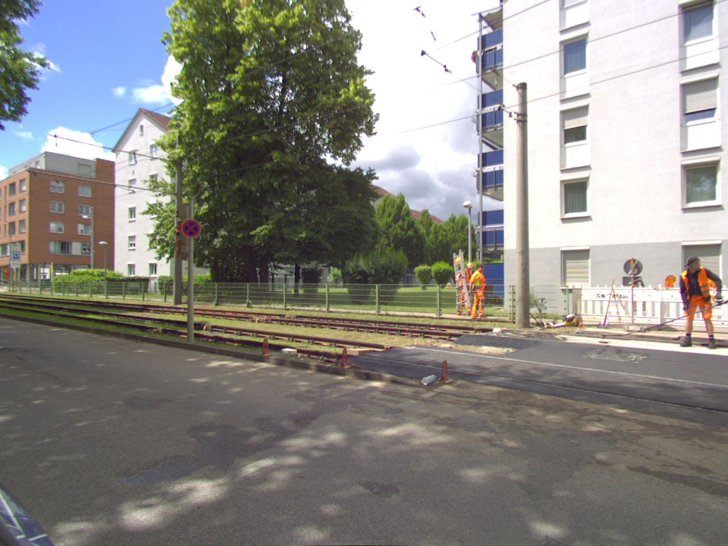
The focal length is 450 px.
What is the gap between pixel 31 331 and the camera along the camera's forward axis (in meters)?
12.0

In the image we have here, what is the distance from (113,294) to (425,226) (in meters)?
46.3

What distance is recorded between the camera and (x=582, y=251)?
17849mm

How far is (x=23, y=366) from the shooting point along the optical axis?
730 cm

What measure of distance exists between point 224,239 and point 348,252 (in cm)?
722

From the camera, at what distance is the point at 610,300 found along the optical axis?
1197 cm

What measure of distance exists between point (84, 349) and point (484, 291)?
10.7 metres

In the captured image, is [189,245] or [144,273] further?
[144,273]

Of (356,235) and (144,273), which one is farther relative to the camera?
(144,273)

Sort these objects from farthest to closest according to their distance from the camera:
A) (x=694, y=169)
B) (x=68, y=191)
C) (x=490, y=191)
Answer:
(x=68, y=191) → (x=490, y=191) → (x=694, y=169)

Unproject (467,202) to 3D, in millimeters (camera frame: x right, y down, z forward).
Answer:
(3714, -2442, 16192)

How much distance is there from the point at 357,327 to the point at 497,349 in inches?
190

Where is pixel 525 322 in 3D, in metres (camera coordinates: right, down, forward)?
(4.53, 1.34, 12.73)

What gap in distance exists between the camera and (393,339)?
37.1 ft

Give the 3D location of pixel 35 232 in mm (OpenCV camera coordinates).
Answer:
(-44666, -5372, 61351)

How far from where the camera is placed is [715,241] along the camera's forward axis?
1518 cm

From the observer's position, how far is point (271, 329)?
13.7m

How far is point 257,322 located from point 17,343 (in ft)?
23.2

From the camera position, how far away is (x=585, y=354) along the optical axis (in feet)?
26.6

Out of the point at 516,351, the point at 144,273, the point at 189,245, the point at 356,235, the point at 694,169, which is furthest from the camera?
the point at 144,273

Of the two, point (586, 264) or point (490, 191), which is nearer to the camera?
point (586, 264)

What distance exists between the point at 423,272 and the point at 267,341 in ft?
88.7

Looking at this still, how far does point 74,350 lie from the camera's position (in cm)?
886
